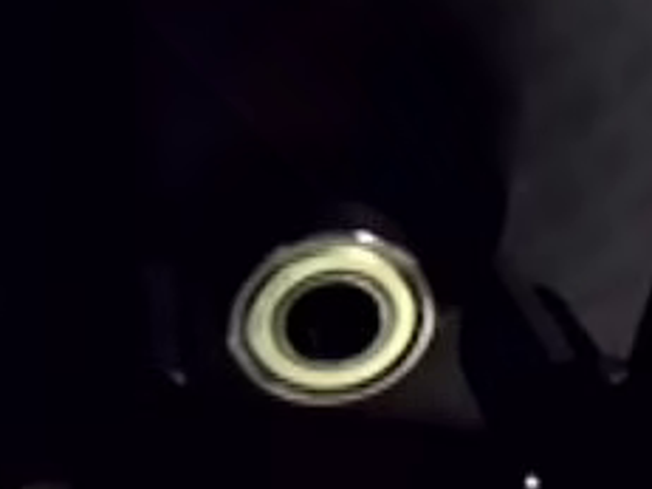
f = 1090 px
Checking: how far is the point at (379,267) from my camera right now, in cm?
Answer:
Depth: 17.4 centimeters.
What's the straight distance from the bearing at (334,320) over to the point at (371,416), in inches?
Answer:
About 1.1 inches.
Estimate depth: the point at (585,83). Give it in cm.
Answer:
17.1 centimeters from the camera.
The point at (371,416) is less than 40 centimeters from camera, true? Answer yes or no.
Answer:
yes
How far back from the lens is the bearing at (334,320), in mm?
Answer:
About 182 millimeters.
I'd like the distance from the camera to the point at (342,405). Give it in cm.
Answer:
The point at (342,405) sits about 19.8 centimeters away.
